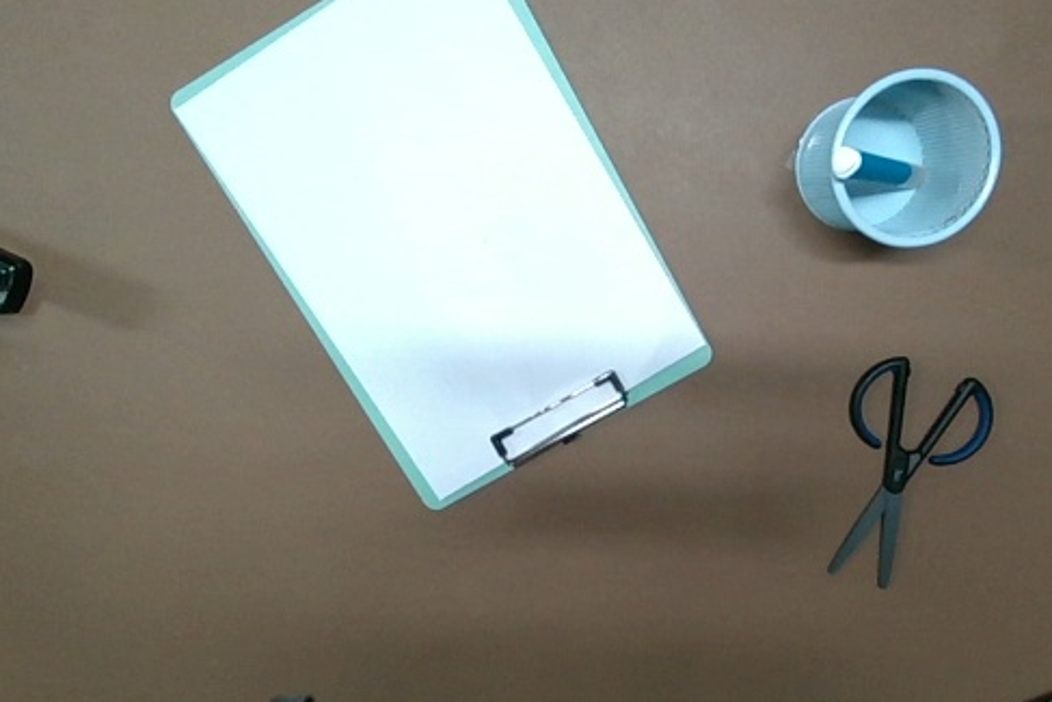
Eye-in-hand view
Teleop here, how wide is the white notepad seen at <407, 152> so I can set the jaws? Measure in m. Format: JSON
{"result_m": 0.220}

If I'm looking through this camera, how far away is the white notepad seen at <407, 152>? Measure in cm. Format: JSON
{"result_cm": 52.2}

